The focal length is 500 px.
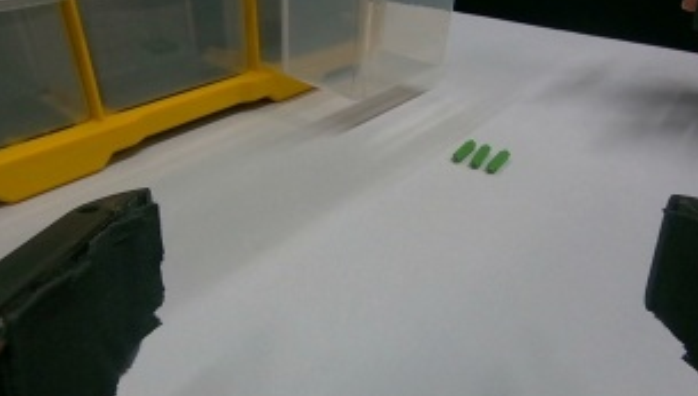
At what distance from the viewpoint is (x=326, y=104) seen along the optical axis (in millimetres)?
387

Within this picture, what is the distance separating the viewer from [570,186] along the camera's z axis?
0.953 feet

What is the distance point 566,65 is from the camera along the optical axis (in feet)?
1.601

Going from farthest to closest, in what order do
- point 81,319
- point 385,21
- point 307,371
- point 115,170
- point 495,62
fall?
point 495,62 > point 385,21 > point 115,170 > point 307,371 > point 81,319

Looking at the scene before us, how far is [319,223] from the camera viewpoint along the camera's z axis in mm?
254

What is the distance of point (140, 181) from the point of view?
28.3 cm

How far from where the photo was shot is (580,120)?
373mm

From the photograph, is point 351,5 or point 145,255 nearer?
point 145,255

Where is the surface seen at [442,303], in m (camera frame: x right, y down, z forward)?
(0.039, 0.044, 0.208)

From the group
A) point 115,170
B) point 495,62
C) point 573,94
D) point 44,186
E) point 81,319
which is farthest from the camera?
point 495,62

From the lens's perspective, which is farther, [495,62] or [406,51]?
[495,62]

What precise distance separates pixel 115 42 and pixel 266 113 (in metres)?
0.114

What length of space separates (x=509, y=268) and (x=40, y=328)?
20.1 centimetres

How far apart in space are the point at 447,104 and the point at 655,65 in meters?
0.260

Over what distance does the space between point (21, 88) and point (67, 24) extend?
41 millimetres

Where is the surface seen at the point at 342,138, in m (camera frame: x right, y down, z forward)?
(-0.004, -0.041, 0.338)

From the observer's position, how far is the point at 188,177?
0.944 ft

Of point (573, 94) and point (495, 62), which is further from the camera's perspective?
point (495, 62)

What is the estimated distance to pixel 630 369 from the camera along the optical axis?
0.593ft

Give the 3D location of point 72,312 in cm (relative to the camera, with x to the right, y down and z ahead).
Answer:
(-3.7, 1.5, 6.7)

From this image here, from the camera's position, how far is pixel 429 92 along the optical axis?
415mm

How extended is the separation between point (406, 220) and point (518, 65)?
0.302m

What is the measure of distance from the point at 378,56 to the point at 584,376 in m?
0.230
